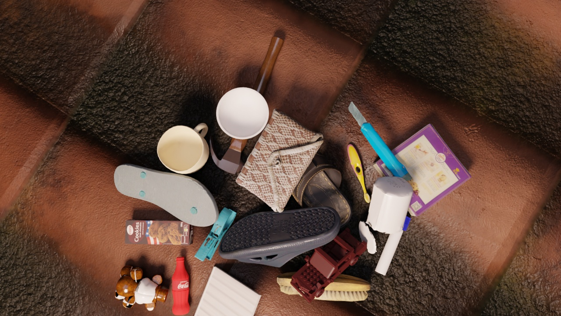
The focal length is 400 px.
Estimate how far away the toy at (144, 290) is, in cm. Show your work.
Opposite edges: (115, 290), (168, 290)
Actual span ≈ 11.3 cm
Span in pixels = 168 - 115 = 53 px
Depth = focal length × actual span / span in pixels = 400 × 11.3 / 53 = 85.3 cm
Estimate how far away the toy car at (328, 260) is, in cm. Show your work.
Opposite edges: (297, 291), (355, 237)
Actual span ≈ 15.9 cm
Span in pixels = √((355 - 297)² + (291 - 237)²) = 79 px
Depth = focal length × actual span / span in pixels = 400 × 15.9 / 79 = 80.5 cm
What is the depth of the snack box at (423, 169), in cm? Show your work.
Opposite edges: (380, 176), (438, 133)
Actual span ≈ 15.5 cm
Span in pixels = √((438 - 380)² + (176 - 133)²) = 72 px
Depth = focal length × actual span / span in pixels = 400 × 15.5 / 72 = 86.1 cm
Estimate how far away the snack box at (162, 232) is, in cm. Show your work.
Opposite edges: (125, 231), (192, 233)
Actual span ≈ 14.8 cm
Span in pixels = √((192 - 125)² + (233 - 231)²) = 67 px
Depth = focal length × actual span / span in pixels = 400 × 14.8 / 67 = 88.4 cm
